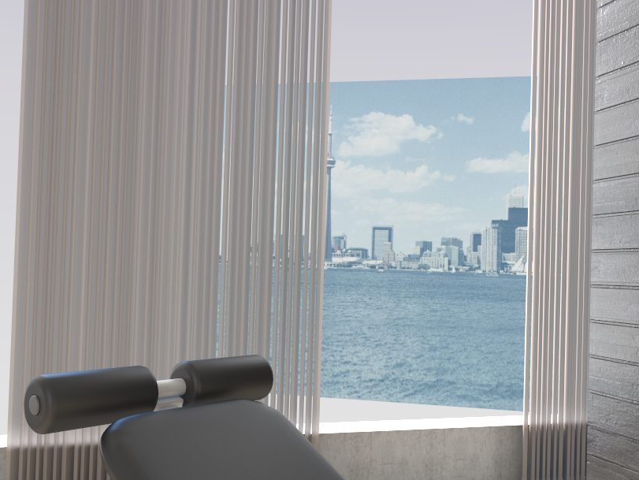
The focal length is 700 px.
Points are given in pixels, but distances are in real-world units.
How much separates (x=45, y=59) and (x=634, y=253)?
83.0 inches

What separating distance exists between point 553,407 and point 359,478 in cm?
92

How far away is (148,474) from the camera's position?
0.90 meters

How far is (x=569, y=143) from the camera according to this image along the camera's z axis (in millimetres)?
3076

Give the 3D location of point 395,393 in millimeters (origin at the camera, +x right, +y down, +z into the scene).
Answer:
(3428, 6968, 31559)

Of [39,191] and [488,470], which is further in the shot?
[488,470]

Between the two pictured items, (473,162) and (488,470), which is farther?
(473,162)

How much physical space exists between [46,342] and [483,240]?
29.9 m

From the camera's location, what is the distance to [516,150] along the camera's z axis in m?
31.0

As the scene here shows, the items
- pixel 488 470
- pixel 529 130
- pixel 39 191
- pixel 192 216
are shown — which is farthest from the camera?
pixel 529 130

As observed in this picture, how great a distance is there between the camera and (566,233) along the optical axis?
3059 millimetres

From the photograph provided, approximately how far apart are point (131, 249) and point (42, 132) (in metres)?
0.50

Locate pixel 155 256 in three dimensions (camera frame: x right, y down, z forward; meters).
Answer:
(-0.59, 0.06, 2.51)

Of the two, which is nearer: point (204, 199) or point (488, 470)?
point (204, 199)

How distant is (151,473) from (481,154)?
31.6m

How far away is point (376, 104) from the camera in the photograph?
106ft

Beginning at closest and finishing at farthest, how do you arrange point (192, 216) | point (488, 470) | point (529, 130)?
point (192, 216) → point (488, 470) → point (529, 130)

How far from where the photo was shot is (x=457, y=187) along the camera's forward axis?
3147 centimetres

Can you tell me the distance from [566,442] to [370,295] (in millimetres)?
29030

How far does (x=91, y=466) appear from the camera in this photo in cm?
242

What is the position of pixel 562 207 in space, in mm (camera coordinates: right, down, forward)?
(1080, -143, 3116)

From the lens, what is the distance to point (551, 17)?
3099mm

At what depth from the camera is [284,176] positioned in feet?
8.77
